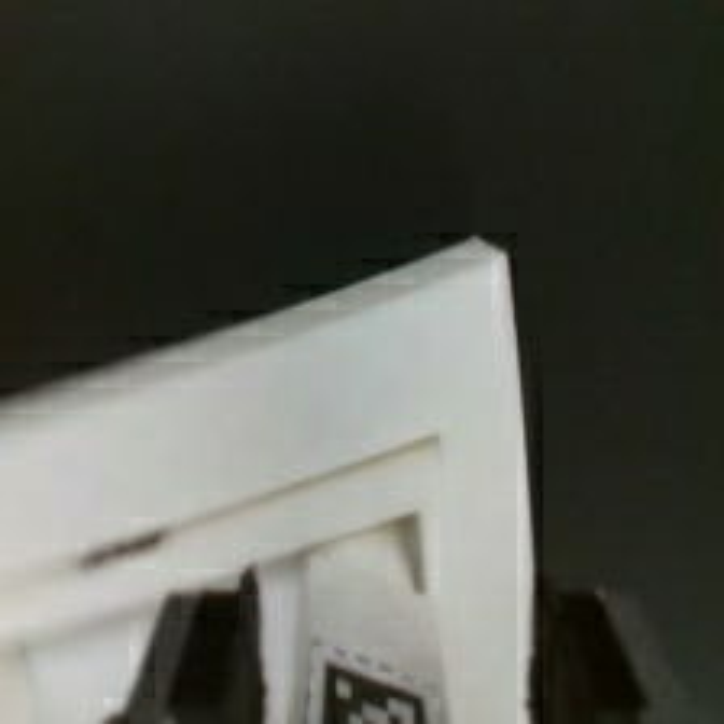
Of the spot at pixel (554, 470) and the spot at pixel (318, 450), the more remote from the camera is the spot at pixel (554, 470).
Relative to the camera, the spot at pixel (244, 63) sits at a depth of 14 centimetres.
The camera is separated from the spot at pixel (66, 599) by 13 centimetres.
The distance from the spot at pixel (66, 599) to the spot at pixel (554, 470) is 14 centimetres.
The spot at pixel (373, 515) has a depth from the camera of 13 centimetres.
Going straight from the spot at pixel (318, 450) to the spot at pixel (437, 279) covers 4 centimetres.
